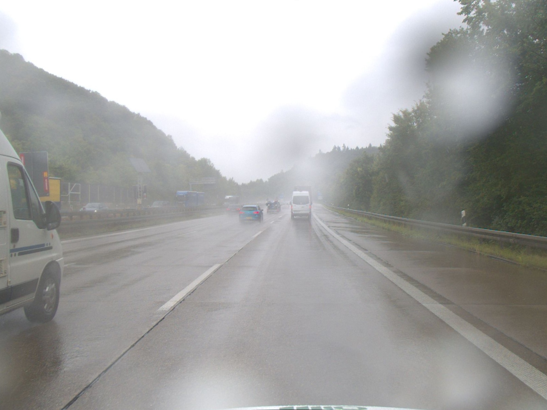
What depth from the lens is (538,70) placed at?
20593mm

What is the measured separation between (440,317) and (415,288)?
2.53 meters

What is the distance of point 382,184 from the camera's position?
63.8 m

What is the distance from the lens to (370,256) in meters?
15.8

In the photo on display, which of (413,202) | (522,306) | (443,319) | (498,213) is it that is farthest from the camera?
(413,202)

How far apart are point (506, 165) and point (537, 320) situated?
2205 cm

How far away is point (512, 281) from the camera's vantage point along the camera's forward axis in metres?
10.6

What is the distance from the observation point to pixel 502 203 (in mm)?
26579

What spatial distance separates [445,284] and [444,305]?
2.09 metres

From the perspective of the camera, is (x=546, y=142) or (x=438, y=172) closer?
(x=546, y=142)

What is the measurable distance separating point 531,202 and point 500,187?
2.17 metres

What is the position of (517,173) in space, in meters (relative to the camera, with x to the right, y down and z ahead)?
(10.86, -1.36, 24.20)

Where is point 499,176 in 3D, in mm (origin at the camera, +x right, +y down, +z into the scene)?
(10234, -1218, 24566)

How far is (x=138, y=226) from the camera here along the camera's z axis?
36.3m

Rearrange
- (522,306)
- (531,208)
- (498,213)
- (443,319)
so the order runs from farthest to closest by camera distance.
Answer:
1. (498,213)
2. (531,208)
3. (522,306)
4. (443,319)

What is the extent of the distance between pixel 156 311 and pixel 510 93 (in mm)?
20639

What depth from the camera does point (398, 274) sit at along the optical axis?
38.3 feet

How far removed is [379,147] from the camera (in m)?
50.1

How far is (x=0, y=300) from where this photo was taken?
18.5 ft

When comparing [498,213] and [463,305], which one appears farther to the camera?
[498,213]

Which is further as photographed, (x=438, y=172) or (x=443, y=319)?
(x=438, y=172)

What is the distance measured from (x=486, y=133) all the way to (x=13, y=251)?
2557cm

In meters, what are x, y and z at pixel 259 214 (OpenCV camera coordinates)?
(-1.10, 0.70, 42.80)
